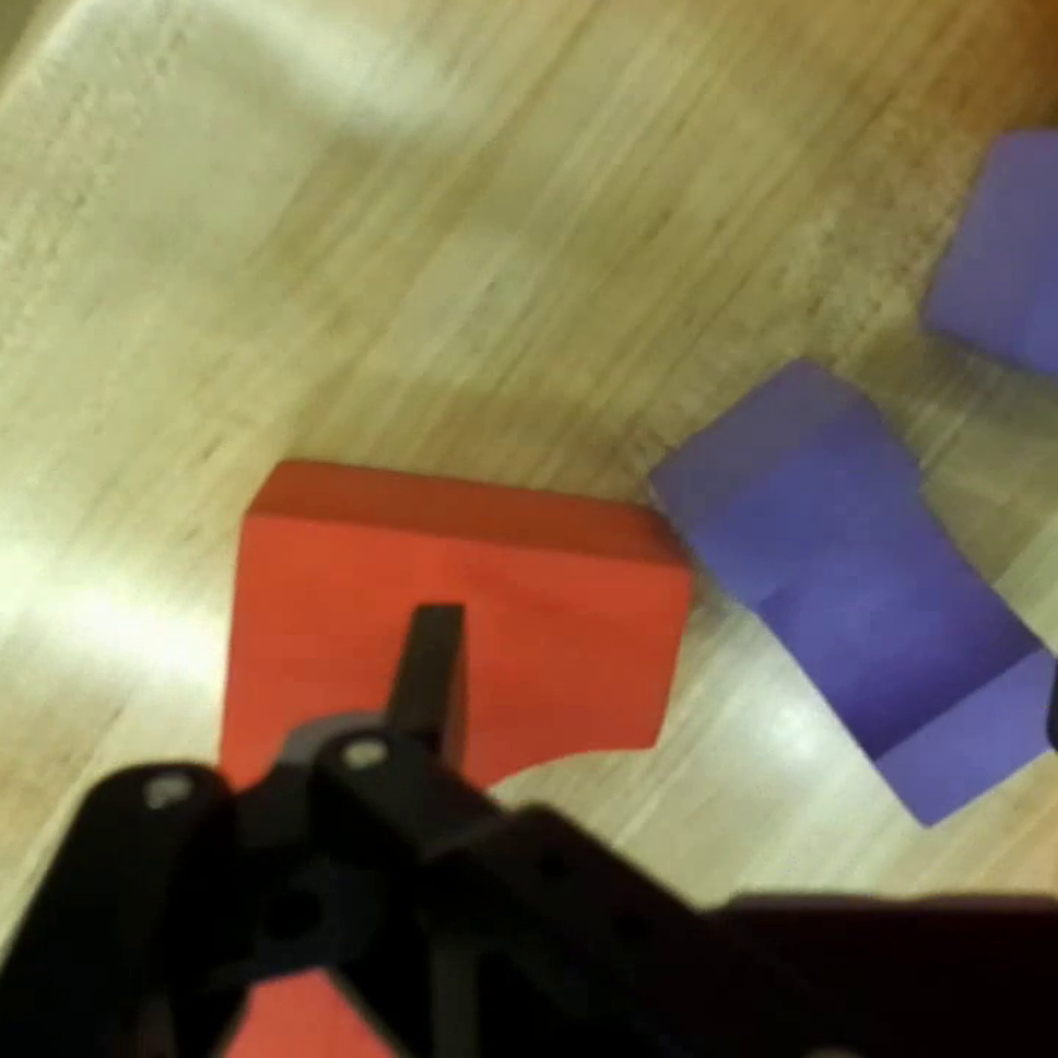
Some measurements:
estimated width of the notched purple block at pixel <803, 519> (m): 0.035
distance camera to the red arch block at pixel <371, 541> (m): 0.174
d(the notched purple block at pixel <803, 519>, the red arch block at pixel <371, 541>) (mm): 71
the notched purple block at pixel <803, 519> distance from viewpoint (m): 0.178
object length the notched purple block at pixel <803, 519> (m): 0.082
